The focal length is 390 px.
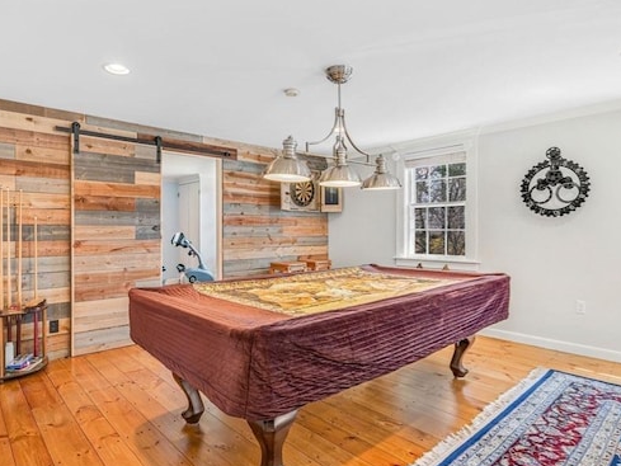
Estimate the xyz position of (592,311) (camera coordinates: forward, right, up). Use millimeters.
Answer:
(3701, 2575, -719)

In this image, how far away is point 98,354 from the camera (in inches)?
141

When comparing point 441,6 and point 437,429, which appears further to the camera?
point 437,429

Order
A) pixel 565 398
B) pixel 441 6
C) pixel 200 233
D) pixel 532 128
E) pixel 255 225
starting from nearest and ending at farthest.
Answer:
pixel 441 6 → pixel 565 398 → pixel 532 128 → pixel 255 225 → pixel 200 233

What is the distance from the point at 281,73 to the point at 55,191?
237 cm

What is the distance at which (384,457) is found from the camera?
2067 mm

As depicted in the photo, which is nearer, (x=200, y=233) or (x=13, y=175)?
(x=13, y=175)

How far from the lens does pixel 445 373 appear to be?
10.6ft

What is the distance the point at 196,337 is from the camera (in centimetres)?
168

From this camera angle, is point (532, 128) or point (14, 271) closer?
point (14, 271)

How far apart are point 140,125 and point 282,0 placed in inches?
104

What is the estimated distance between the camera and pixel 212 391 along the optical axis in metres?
1.59

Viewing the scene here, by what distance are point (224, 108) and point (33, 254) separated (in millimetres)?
2122

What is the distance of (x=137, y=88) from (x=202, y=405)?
2.35 m

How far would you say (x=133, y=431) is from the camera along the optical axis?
226 centimetres

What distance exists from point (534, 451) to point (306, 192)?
396cm

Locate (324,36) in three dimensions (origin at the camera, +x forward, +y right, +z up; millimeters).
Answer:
(2172, 75, 1116)

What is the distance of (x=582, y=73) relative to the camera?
2.82 m

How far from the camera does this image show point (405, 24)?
82.4 inches

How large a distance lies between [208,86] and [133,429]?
2.40m

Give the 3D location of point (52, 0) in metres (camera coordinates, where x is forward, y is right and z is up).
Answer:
(1.76, -1.24, 1.11)

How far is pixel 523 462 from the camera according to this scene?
2.04 metres

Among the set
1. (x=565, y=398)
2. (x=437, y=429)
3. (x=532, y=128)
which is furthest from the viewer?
(x=532, y=128)
